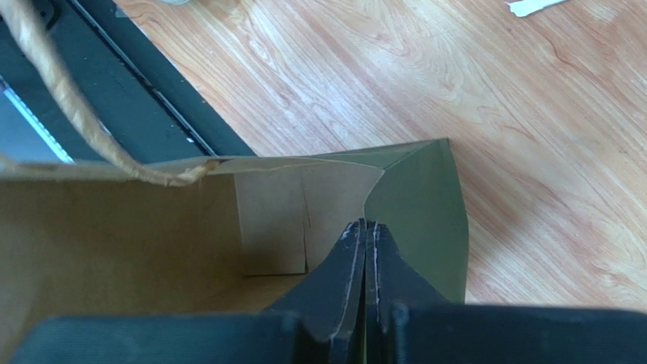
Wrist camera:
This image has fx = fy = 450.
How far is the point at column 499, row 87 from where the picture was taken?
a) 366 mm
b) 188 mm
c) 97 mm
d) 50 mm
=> a
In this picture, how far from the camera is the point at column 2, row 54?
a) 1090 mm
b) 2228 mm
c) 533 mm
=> c
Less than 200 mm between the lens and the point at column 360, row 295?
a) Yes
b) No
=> a
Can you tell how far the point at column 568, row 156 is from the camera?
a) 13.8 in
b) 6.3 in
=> a
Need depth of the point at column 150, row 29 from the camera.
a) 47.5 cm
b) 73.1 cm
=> a
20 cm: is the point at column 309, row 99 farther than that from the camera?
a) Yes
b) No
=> a
